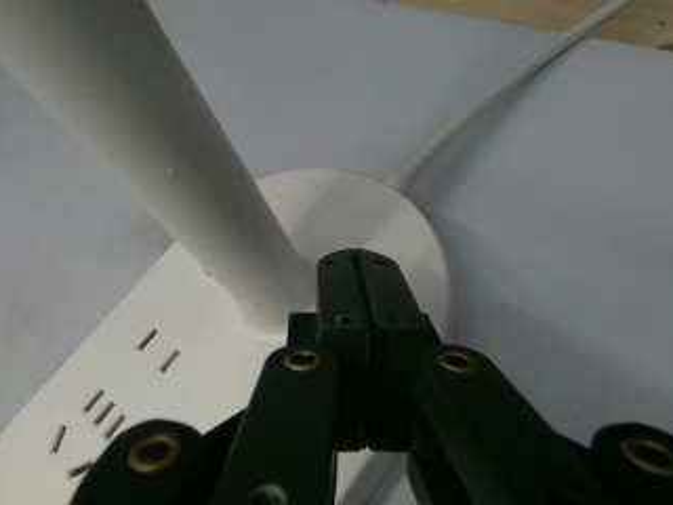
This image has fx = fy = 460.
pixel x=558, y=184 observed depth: 171 mm
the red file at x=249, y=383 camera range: not in frame
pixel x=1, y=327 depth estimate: 202 mm
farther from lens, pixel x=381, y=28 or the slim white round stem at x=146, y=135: pixel x=381, y=28
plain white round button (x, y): plain white round button not visible
